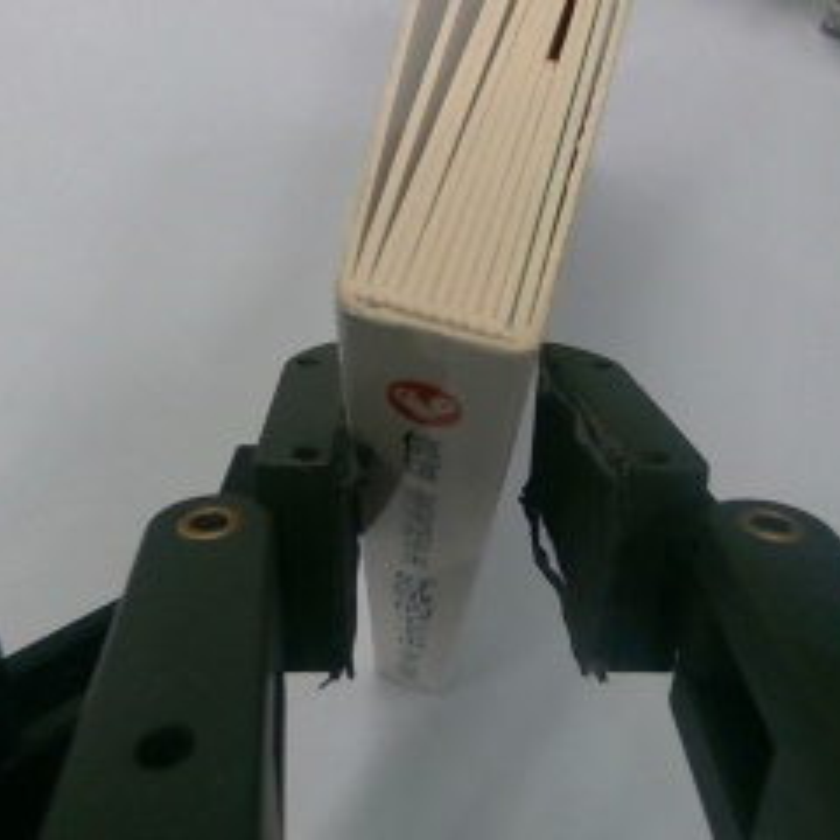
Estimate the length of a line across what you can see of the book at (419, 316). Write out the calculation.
Actual span ≈ 1.9 cm
Edge pixels: (338, 295), (538, 347)
Span in pixels = √((538 − 338)² + (347 − 295)²) = 207 px
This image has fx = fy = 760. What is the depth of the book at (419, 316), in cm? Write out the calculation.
Depth = focal length × actual span / span in pixels = 760 × 1.9 / 207 = 7.0 cm
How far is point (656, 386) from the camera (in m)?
0.21
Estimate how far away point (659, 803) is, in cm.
15.6
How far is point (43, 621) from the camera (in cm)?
17.4
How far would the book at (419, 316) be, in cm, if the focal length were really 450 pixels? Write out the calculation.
Depth = focal length × actual span / span in pixels = 450 × 1.9 / 207 = 4.1 cm
